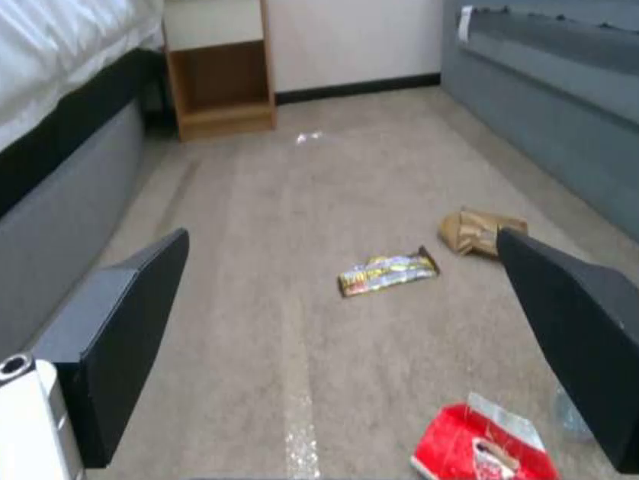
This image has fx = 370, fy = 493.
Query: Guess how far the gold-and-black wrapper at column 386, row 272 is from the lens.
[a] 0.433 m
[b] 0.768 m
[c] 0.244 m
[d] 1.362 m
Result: [b] 0.768 m
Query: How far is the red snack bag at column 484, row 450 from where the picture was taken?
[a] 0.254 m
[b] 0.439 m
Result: [b] 0.439 m
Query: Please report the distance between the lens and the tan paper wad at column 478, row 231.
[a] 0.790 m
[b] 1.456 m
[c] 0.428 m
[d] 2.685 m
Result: [a] 0.790 m
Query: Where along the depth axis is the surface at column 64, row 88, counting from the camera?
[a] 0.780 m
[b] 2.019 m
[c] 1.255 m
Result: [a] 0.780 m
